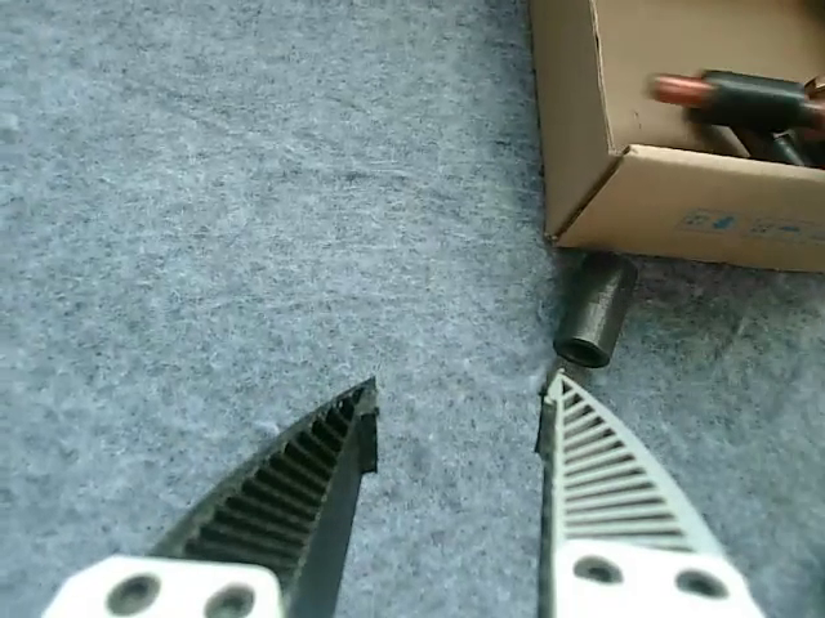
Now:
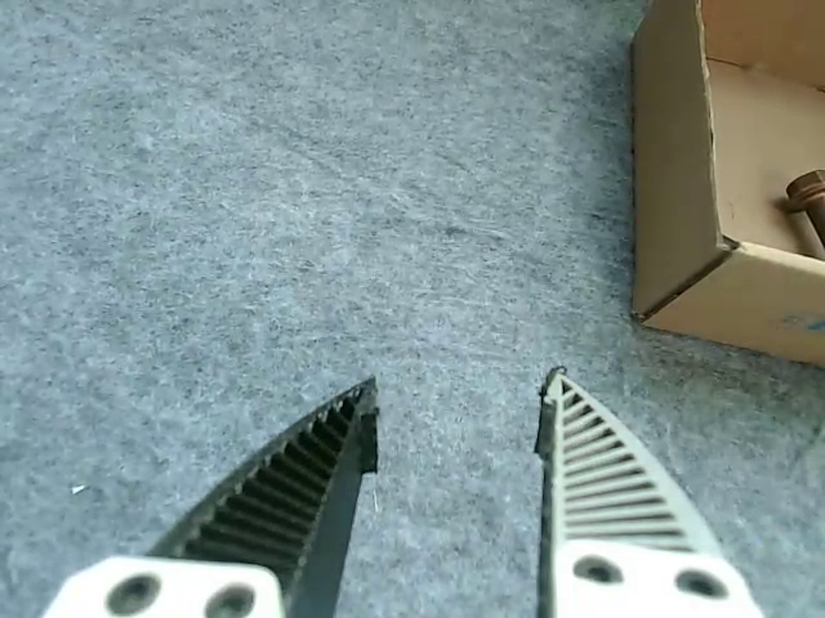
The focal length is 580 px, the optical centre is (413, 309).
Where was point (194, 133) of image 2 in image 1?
[62, 106]
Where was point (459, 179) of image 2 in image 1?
[355, 121]
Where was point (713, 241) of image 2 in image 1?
[605, 148]
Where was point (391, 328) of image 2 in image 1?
[298, 285]
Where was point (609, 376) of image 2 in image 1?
[525, 303]
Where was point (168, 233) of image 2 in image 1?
[47, 216]
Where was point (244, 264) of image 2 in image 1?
[134, 238]
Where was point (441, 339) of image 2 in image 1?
[351, 288]
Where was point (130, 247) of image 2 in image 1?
[8, 236]
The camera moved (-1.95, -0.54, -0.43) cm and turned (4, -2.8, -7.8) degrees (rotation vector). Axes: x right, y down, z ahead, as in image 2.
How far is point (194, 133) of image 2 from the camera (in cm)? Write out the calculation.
Same point in image 1: (62, 106)
Lens distortion: small
Corrected for the turn = (62, 106) rotated by (-4, 2.8, 7.8) degrees = (133, 114)
Parallax in x = 133 - 194 = -61 px
Pixels from centre = 133 - 413 = -280 px
Depth = (focal length × move right - pixels from centre × move ahead) / parallax = (580 × (-1.95) - (-280) × (-0.43)) / (-61) = (-1131 - 120.4) / (-61) = -1251.4 / (-61) = 20.5 cm
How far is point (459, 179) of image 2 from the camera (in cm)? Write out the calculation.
Same point in image 1: (355, 121)
Lens distortion: small
Corrected for the turn = (355, 121) rotated by (-4, 2.8, 7.8) degrees = (407, 161)
Parallax in x = 407 - 459 = -52 px
Pixels from centre = 407 - 413 = -6 px
Depth = (focal length × move right - pixels from centre × move ahead) / parallax = (580 × (-1.95) - (-6) × (-0.43)) / (-52) = (-1131 - 2.58) / (-52) = -1133.58 / (-52) = 21.8 cm
